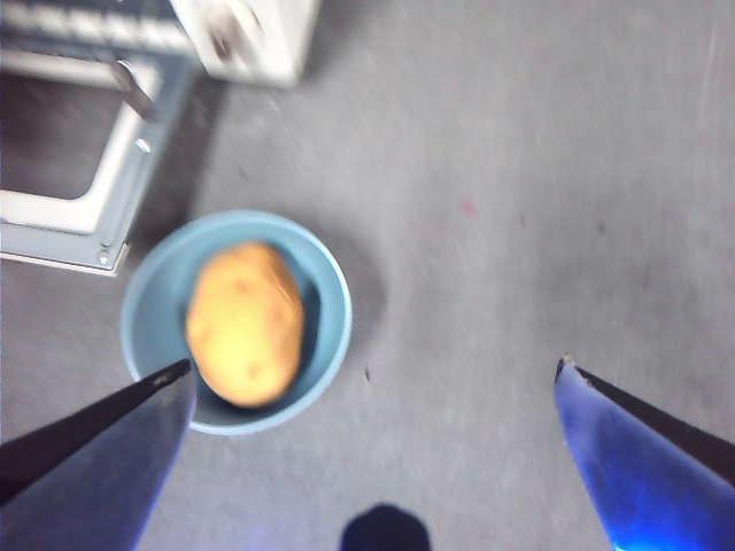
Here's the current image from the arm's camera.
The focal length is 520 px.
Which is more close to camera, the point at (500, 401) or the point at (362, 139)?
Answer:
the point at (500, 401)
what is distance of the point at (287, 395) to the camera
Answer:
about 29.8 cm
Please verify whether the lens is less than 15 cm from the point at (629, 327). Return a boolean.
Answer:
false
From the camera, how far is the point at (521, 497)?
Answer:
about 30.4 cm
